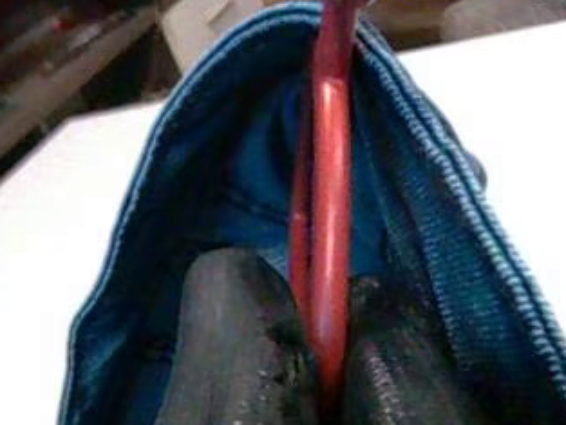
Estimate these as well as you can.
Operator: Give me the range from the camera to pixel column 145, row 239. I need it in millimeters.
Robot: approx. 135 millimeters
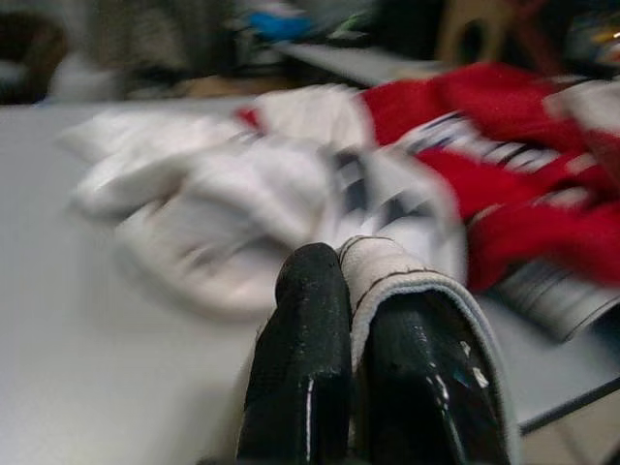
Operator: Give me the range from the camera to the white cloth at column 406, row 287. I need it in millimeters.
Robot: approx. 65 millimeters
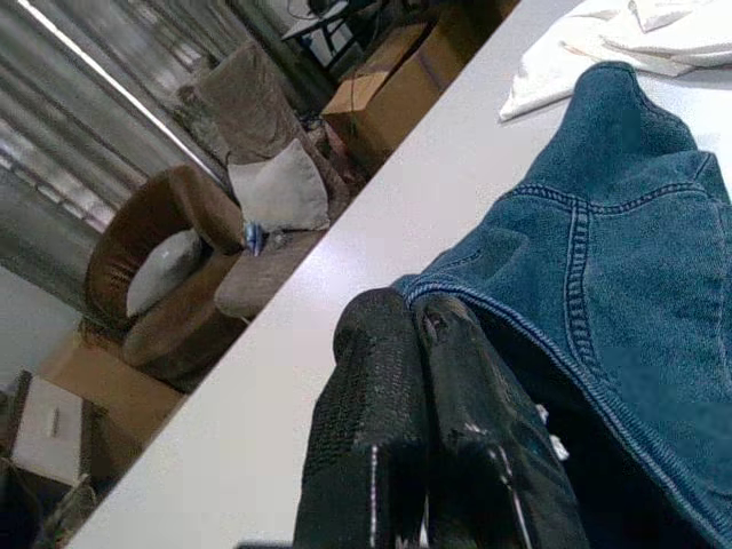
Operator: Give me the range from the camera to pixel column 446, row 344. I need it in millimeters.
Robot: approx. 73 millimeters
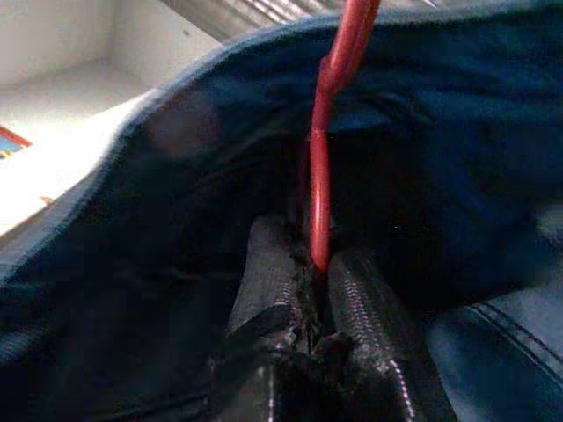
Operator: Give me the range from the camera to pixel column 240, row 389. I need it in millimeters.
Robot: approx. 53 millimeters
